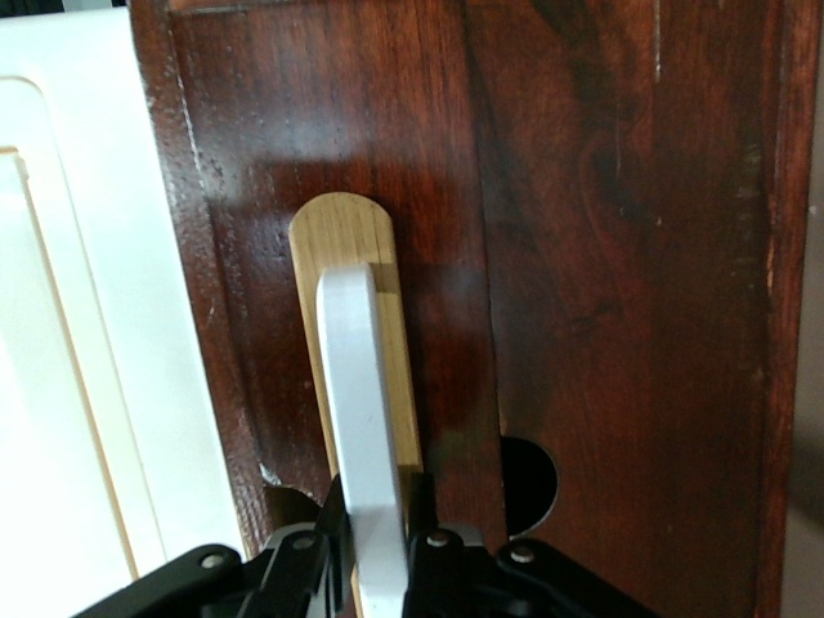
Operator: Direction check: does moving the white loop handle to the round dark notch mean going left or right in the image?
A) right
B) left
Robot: A
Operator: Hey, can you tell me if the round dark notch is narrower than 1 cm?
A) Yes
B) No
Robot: B
